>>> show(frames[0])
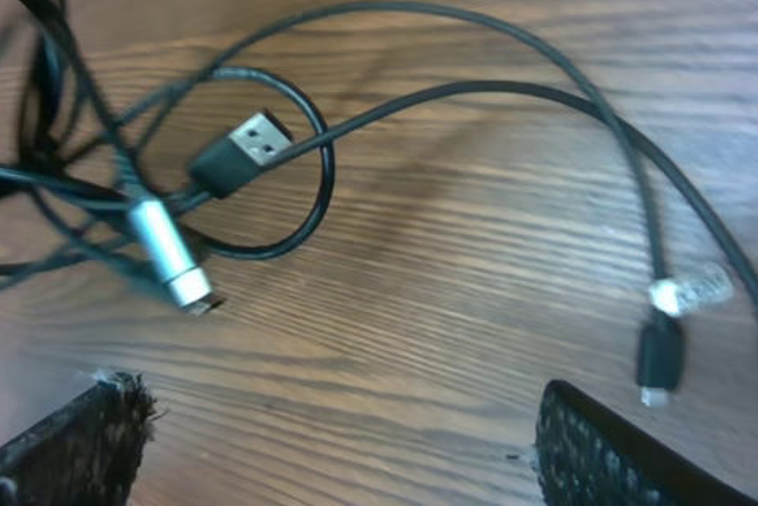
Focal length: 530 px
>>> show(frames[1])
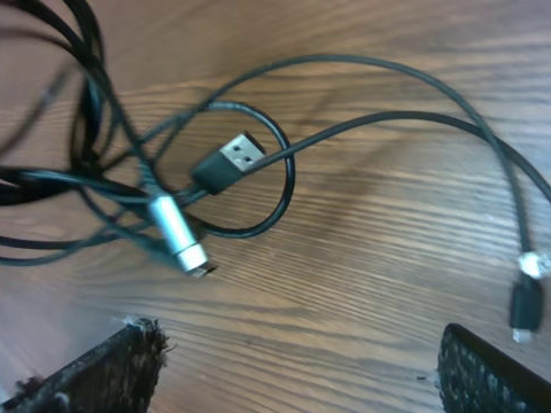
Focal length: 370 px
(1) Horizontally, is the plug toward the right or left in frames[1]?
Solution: right
